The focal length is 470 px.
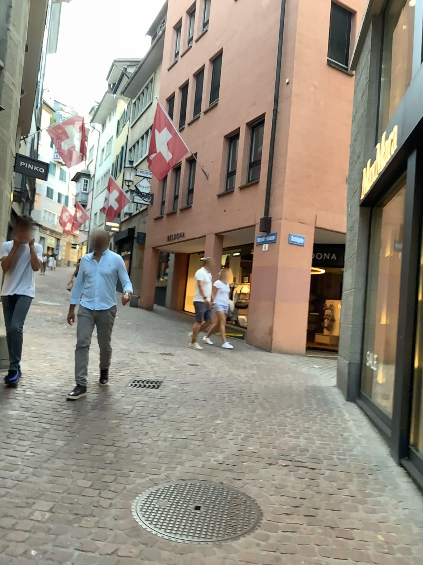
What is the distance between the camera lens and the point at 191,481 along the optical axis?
9.84ft

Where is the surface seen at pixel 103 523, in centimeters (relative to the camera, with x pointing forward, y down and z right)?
(243, 127, -55)

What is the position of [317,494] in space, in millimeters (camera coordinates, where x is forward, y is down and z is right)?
(2922, 1353, 663)

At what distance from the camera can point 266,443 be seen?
383cm

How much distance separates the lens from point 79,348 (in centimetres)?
472

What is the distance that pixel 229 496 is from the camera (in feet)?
9.25

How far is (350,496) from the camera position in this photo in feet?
9.55

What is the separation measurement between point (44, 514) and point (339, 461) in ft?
6.91

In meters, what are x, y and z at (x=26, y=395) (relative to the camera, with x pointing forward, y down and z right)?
(4.60, 1.16, -1.80)

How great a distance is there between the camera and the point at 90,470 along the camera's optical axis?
120 inches

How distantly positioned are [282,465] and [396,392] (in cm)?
102

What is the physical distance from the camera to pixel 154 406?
468cm

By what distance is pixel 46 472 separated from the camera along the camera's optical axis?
2977 millimetres

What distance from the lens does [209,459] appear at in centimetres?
340

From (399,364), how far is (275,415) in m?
1.64
